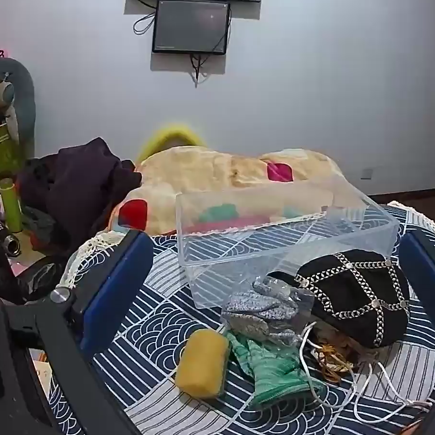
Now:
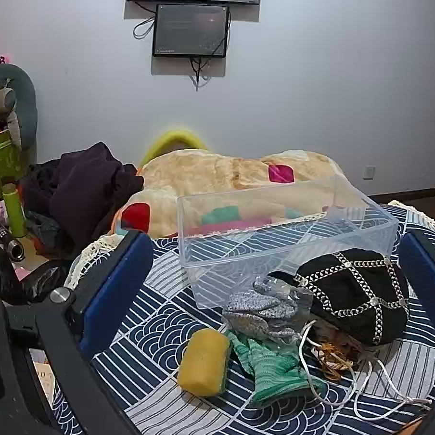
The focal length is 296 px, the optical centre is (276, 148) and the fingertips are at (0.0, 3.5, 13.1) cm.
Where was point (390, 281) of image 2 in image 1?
[391, 282]
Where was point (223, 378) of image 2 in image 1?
[221, 380]
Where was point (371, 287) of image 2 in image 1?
[372, 289]
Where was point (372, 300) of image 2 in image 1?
[373, 302]
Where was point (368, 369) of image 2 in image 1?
[368, 371]
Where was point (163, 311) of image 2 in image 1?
[160, 310]
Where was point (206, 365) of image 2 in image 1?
[204, 366]
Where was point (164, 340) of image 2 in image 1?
[162, 340]
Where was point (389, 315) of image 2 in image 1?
[390, 317]
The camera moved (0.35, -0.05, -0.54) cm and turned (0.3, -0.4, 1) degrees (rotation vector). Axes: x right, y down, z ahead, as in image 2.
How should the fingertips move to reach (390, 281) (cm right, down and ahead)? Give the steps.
Same point in image 1: (391, 282)
Lens distortion: too large to triangulate
Depth ≈ 26.0 cm
Right of the camera ≈ 11.4 cm
Down from the camera ≈ 13.3 cm
From the fingertips = (right, down, depth) - fingertips = (11.4, 13.3, 26.0) - (0.0, 3.5, 13.1) = (11.4, 9.8, 12.9) cm
Would the fingertips close on that exact spot? no
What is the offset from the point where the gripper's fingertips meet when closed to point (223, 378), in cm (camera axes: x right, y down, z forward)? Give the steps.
Same point in image 1: (221, 380)
Lens distortion: too large to triangulate
Depth ≈ 18.8 cm
Right of the camera ≈ -4.5 cm
Down from the camera ≈ 19.1 cm
From the fingertips = (right, down, depth) - fingertips = (-4.5, 19.1, 18.8) - (0.0, 3.5, 13.1) = (-4.5, 15.6, 5.7) cm
Would the fingertips close on that exact spot? no
